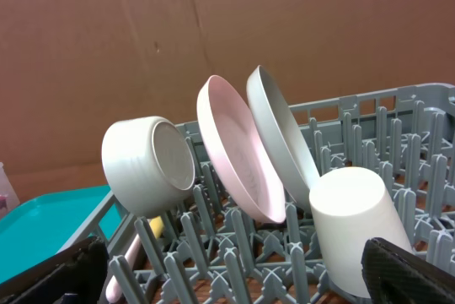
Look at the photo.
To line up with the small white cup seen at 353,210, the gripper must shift right.
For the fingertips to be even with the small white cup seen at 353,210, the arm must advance eight centimetres.
